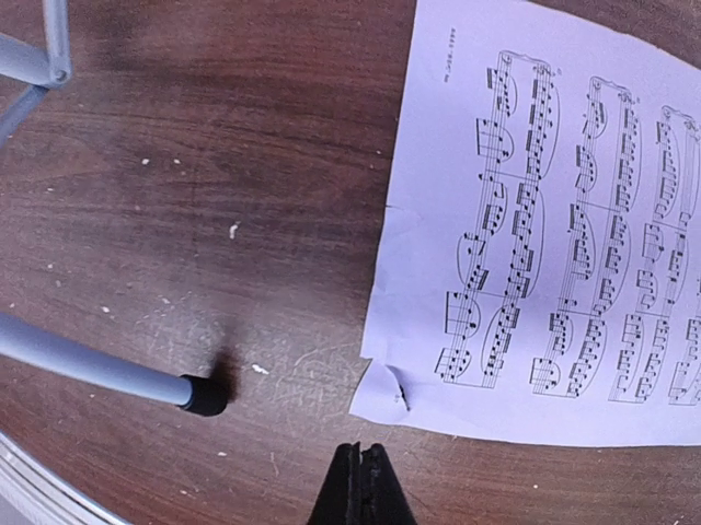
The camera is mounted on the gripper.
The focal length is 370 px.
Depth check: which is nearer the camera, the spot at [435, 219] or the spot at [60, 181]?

spot at [435, 219]

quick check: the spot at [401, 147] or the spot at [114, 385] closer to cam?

spot at [114, 385]

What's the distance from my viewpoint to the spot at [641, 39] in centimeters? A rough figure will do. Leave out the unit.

13

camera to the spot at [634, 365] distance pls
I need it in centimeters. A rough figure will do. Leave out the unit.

15

